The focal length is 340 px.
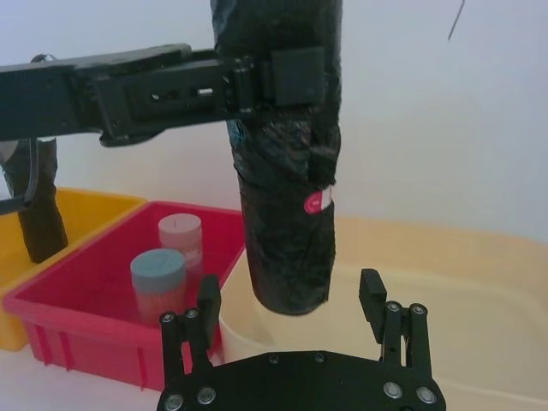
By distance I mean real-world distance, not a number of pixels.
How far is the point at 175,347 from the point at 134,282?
194 mm

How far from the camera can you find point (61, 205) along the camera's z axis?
0.523 m

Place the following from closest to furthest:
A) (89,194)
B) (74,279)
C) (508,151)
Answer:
(74,279) → (508,151) → (89,194)

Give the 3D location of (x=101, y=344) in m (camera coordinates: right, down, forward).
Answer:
(-0.142, 0.113, 0.272)

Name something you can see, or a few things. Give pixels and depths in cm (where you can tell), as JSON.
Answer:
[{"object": "small red-and-white sticker", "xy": [317, 203]}, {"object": "cream bin", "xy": [488, 283], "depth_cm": 43.3}, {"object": "garbage bag", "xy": [287, 197], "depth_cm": 14.5}]

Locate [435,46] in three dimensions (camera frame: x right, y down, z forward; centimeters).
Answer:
(18.9, -18.8, 39.4)

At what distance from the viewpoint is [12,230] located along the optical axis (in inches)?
17.93

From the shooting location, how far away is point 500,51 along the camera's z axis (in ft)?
1.246

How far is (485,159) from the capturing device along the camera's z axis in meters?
0.435

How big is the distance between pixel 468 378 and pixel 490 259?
18.0 centimetres

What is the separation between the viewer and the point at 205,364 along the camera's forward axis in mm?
124

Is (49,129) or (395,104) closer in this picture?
(49,129)

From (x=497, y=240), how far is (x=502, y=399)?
0.283m

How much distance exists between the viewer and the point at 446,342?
0.352m

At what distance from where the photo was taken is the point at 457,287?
1.407ft

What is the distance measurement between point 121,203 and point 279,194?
0.426 m

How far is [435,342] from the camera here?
1.151 feet

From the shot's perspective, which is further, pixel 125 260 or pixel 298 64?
pixel 125 260
